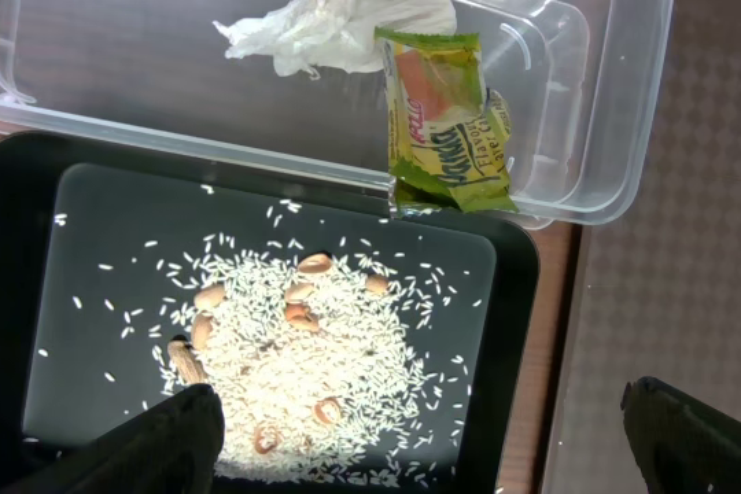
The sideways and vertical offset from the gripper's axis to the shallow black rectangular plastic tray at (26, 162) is 18.6cm left and 1.6cm up.
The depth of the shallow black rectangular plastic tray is 20.9cm.
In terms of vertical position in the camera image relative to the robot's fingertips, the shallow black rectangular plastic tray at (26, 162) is further up.
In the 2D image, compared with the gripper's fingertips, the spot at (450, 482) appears lower.
